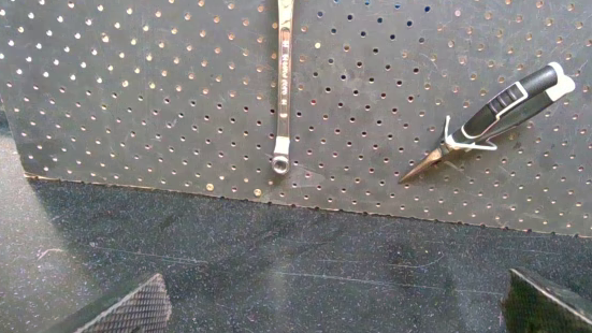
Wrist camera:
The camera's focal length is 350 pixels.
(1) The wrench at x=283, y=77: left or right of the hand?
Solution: left
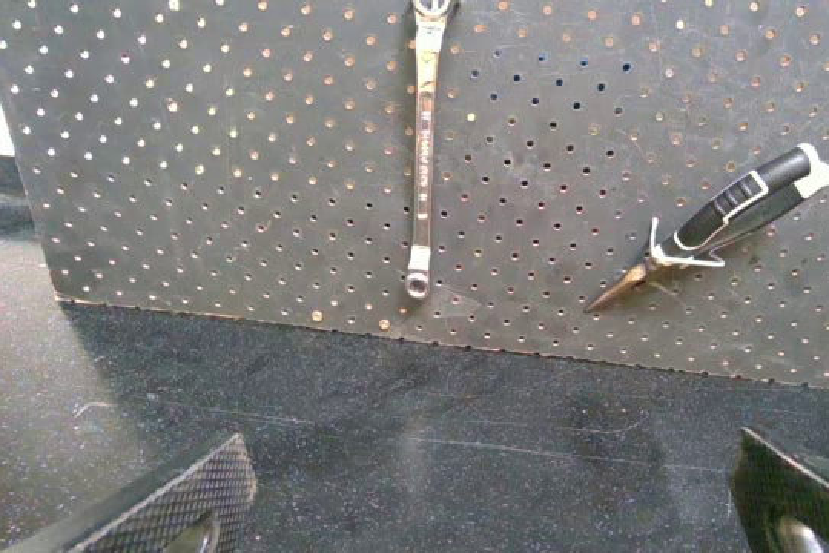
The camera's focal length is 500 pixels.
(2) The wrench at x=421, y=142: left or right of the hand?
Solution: left
